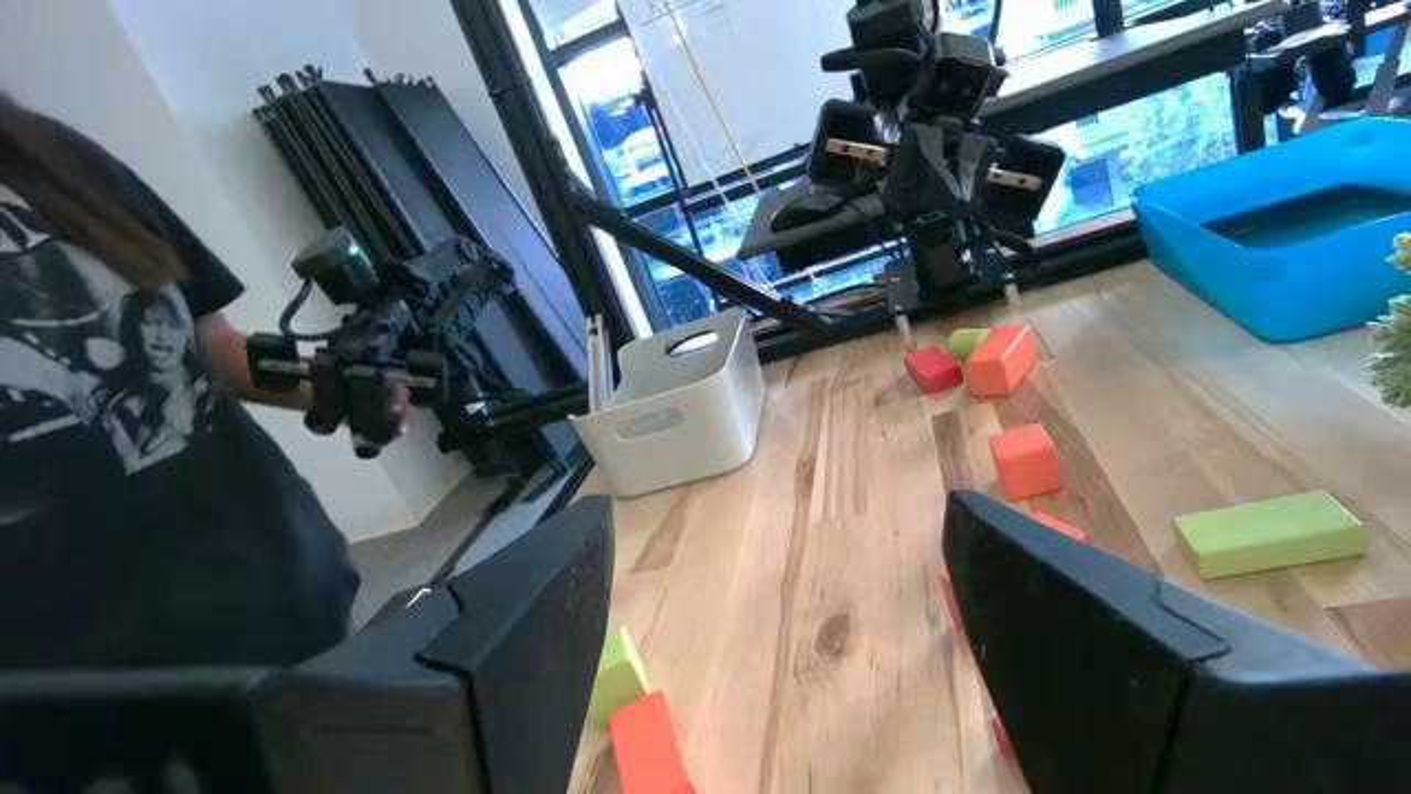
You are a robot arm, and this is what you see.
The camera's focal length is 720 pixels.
How wide does the orange-red block near [1002, 360] measure? I need it in cm.
Approximately 4.0 cm.
distance the yellow-green block near [1290, 530] and the white basket near [673, 431]
I need it in cm.
Approximately 37.9 cm.
What's farther from the viewpoint: the white basket or the yellow-green block near [1290, 530]?
The white basket.
Camera-to-orange-red block near [1002, 360] range? I need it in cm.
Approximately 51.6 cm.
